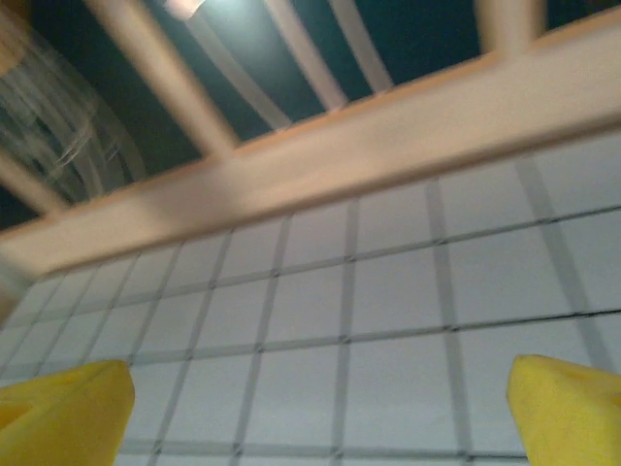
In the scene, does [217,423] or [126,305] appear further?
[126,305]

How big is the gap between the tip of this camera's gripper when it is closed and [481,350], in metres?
0.267

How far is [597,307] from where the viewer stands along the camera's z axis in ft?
0.971

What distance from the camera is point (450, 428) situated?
0.287 m

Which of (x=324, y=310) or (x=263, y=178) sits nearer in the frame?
(x=324, y=310)

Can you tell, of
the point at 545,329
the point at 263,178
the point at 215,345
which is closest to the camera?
the point at 545,329

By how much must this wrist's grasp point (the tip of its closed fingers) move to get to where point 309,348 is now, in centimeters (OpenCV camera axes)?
(-0.3, 7.8, 29.6)

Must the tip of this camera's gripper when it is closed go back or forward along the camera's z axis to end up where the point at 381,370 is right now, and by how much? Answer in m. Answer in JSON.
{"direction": "forward", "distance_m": 0.247}

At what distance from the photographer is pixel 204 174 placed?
539mm

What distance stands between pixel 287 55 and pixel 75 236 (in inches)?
20.69

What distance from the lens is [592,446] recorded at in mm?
67

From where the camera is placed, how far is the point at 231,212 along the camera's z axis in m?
0.588

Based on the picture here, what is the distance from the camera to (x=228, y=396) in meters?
0.394

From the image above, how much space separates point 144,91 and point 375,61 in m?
0.274

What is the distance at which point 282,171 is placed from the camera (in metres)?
0.519

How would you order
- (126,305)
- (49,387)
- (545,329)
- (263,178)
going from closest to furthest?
1. (49,387)
2. (545,329)
3. (263,178)
4. (126,305)

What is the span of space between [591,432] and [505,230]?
34.5 cm

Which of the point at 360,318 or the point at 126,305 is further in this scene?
the point at 126,305

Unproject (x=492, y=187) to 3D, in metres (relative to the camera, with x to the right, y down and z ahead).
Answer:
(0.199, -0.054, 0.417)

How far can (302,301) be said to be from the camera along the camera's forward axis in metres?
0.433

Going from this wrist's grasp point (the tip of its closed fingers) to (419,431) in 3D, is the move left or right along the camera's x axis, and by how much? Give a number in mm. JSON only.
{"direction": "right", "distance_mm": 83}

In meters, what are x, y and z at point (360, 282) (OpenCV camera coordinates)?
(0.054, 0.048, 0.414)

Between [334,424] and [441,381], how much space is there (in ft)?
0.323

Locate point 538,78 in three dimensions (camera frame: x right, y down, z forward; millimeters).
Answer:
(235, -164, 391)

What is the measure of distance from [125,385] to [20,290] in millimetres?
911

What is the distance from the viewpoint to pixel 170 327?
50.4 centimetres
